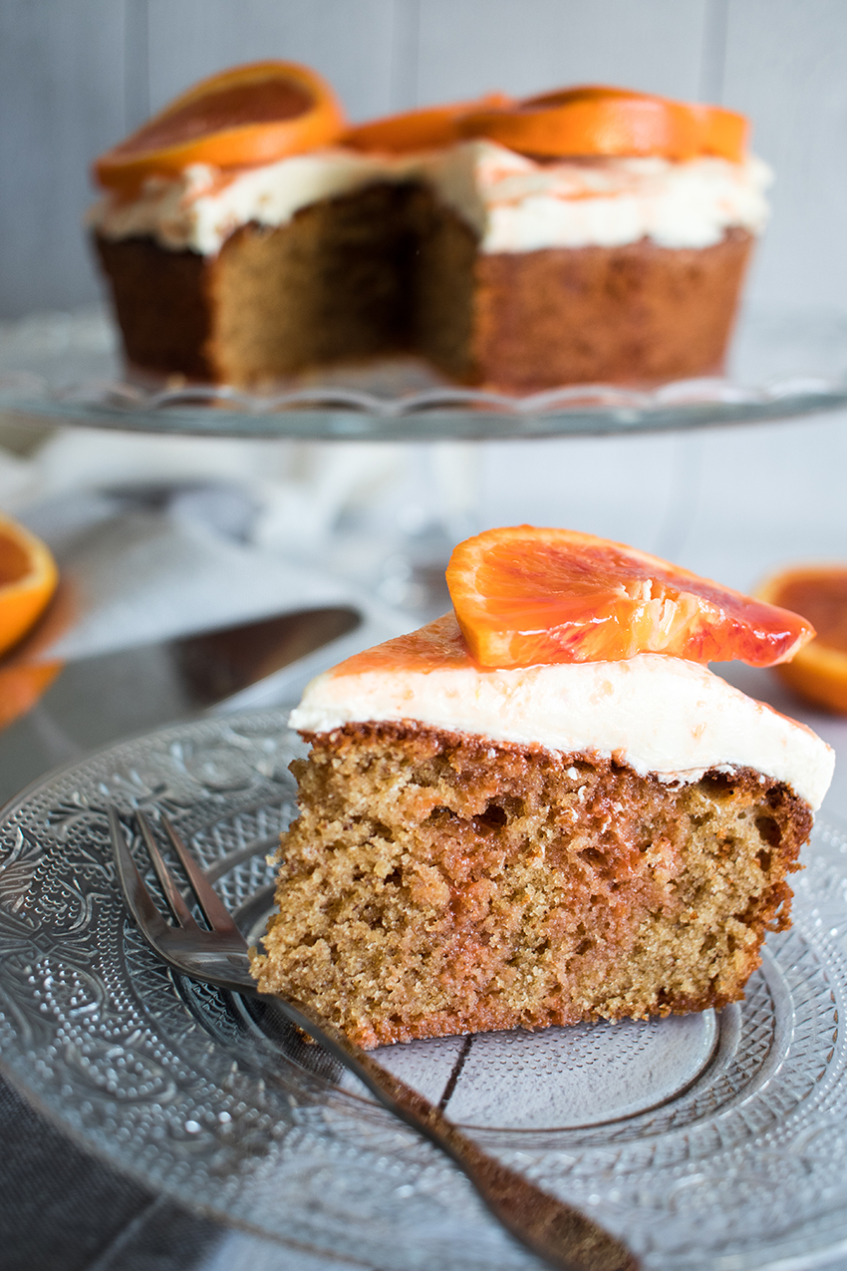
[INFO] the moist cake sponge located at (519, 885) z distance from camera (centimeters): 36.3
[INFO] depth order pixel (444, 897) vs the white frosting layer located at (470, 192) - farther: white frosting layer located at (470, 192)
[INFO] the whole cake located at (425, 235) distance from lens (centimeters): 55.6
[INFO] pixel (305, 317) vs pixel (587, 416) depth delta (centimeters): 11.4
